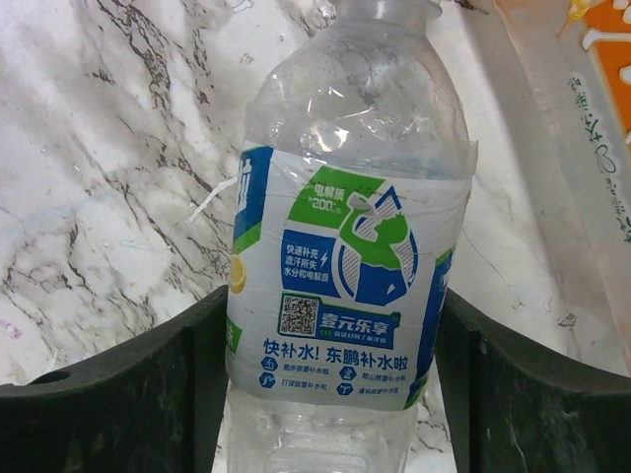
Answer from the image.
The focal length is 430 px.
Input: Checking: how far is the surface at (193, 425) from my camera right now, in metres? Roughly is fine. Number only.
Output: 0.10
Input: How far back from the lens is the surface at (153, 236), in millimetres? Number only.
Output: 179
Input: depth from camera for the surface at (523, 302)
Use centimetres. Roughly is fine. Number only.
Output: 18
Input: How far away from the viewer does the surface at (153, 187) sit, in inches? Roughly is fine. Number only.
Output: 7
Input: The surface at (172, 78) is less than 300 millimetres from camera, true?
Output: Yes
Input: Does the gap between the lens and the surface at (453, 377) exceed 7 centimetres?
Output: Yes
